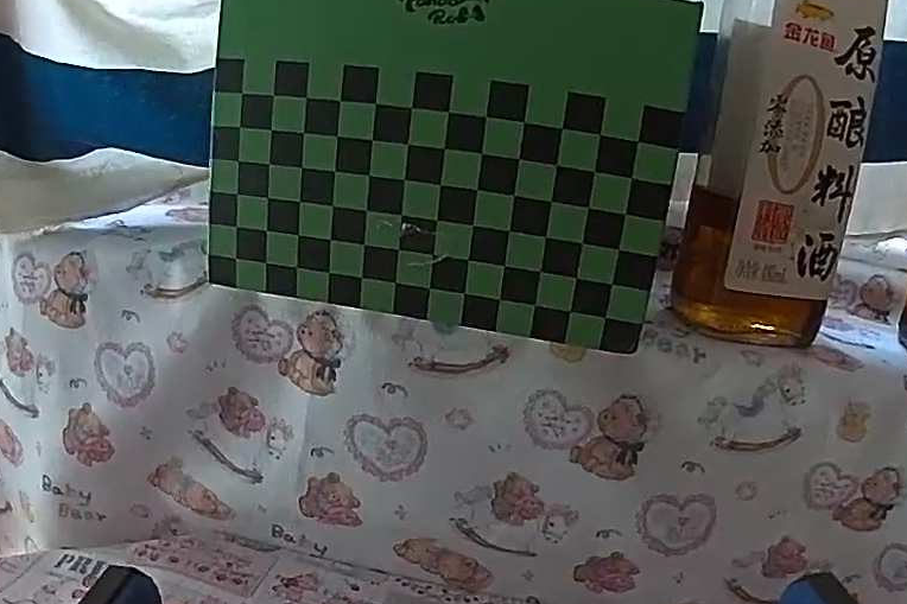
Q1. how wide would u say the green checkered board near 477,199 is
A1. about 0.093 metres

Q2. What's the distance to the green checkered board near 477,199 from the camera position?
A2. about 0.255 metres

